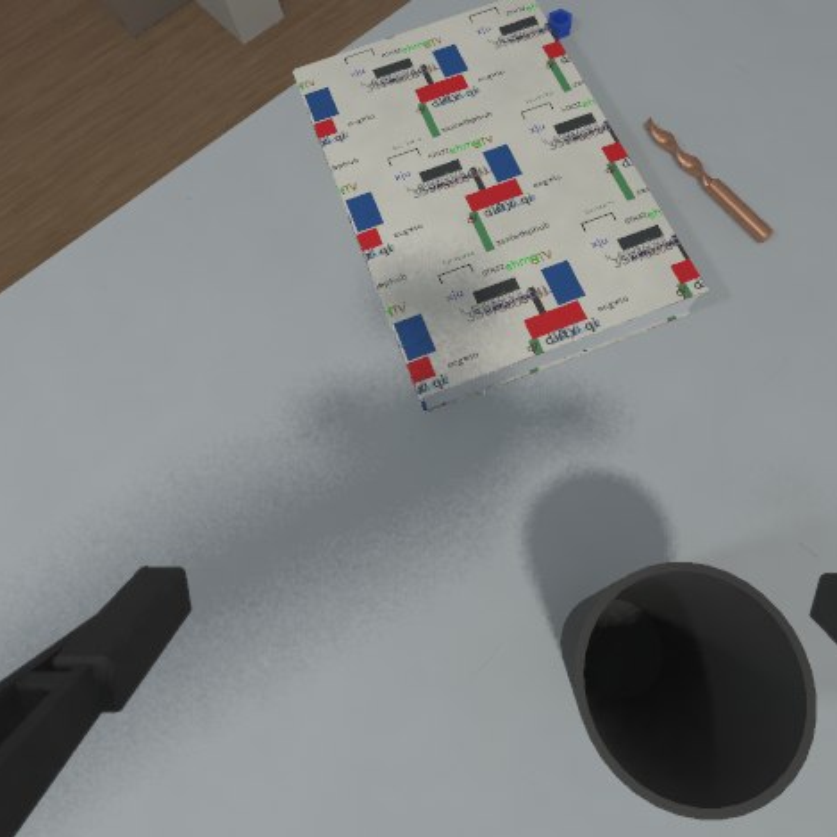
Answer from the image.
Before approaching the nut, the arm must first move 7.4 cm right and 20.5 cm up.
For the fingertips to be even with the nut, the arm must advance 38.3 cm.
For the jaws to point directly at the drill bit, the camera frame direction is up.
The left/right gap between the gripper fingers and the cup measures 9.5 cm right.
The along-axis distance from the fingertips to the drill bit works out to 28.8 cm.
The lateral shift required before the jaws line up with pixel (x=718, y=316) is 15.1 cm right.
